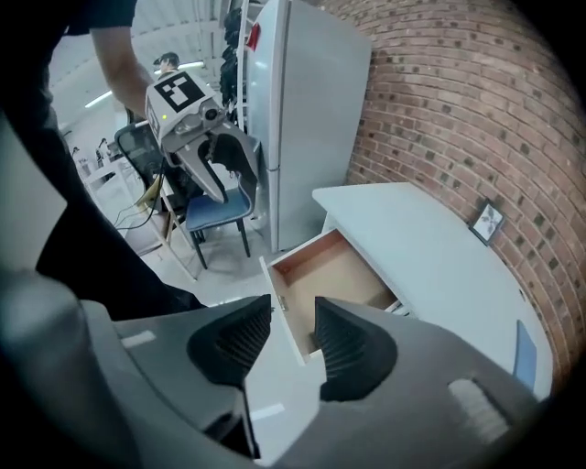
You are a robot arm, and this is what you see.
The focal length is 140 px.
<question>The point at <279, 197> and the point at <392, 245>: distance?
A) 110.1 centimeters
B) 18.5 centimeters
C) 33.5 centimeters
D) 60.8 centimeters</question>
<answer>D</answer>
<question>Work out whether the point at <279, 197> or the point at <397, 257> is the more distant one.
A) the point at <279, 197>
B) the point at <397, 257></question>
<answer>A</answer>
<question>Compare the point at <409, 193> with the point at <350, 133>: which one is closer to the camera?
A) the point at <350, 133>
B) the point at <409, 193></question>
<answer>B</answer>
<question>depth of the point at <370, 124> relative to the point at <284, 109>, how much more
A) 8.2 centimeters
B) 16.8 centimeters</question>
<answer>B</answer>
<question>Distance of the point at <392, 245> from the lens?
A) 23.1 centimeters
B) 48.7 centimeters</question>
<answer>A</answer>
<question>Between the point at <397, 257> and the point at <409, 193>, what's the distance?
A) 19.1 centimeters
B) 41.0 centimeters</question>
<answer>B</answer>
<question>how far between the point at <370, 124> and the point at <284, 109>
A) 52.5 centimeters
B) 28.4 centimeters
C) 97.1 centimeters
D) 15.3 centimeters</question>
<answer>A</answer>
